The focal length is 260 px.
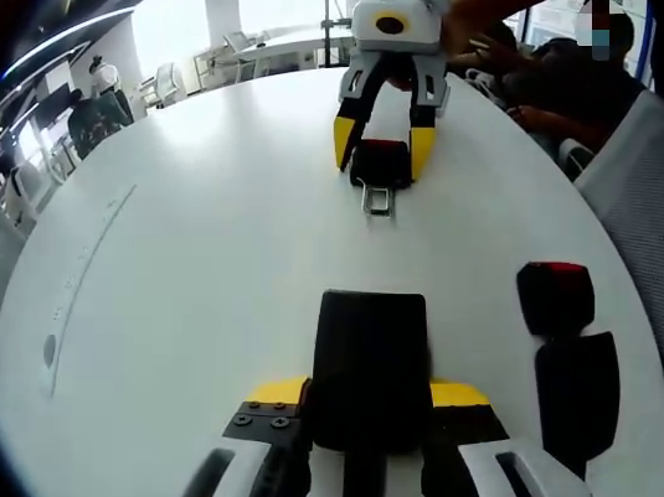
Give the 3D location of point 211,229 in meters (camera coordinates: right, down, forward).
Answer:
(-0.101, -0.016, 0.204)

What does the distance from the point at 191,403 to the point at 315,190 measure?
0.606 feet

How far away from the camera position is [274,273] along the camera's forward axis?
0.17 meters

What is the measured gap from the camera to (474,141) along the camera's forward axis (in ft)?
0.85

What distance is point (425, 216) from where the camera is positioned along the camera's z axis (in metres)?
0.19

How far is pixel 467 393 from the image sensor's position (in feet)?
0.26

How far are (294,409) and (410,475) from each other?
7.2cm

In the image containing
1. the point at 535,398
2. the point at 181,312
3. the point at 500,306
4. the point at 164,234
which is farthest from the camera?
the point at 164,234

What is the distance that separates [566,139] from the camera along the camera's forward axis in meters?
0.48

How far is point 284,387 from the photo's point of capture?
93 millimetres

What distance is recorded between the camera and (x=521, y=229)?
6.74 inches

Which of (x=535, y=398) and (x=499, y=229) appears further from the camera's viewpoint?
(x=499, y=229)

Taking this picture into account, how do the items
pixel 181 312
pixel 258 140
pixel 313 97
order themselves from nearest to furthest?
pixel 181 312 < pixel 258 140 < pixel 313 97

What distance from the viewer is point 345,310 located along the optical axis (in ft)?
0.38

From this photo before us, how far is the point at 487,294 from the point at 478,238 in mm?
47

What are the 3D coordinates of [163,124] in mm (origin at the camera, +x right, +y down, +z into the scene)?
(-381, -271, 445)

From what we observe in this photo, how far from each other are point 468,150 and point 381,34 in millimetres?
156

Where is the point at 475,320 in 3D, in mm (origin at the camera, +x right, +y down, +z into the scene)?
(83, 42, 133)

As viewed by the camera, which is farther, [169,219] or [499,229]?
[169,219]

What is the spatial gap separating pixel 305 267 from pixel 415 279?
70mm

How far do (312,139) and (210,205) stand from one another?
134 mm

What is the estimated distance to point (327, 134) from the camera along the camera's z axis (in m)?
0.28

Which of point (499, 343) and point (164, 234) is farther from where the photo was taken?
point (164, 234)
